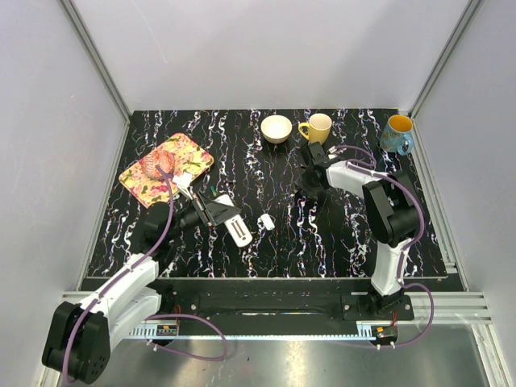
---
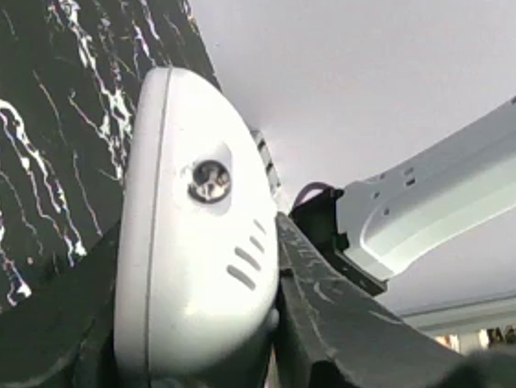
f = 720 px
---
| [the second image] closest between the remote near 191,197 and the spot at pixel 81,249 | the remote near 191,197 |
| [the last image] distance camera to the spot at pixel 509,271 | 90cm |
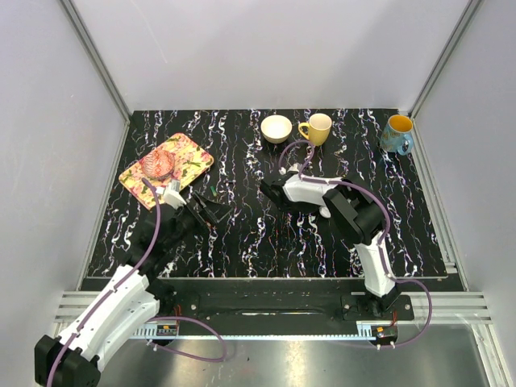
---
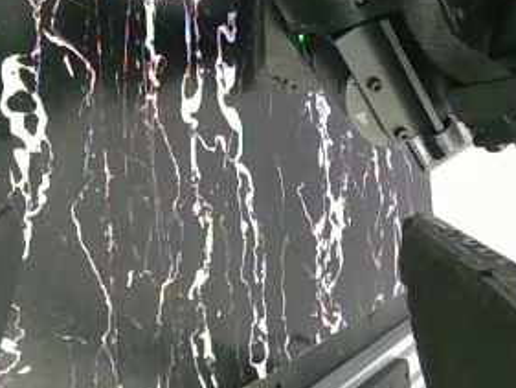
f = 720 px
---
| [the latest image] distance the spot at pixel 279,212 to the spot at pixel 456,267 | 40cm |
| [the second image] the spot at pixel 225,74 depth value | 85cm |
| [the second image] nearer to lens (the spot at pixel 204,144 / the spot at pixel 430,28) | the spot at pixel 204,144 |
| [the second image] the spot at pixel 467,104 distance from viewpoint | 82cm |
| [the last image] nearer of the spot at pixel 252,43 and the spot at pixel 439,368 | the spot at pixel 439,368 |
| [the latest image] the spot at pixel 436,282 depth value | 13cm |
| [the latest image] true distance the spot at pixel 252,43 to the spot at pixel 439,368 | 38cm |
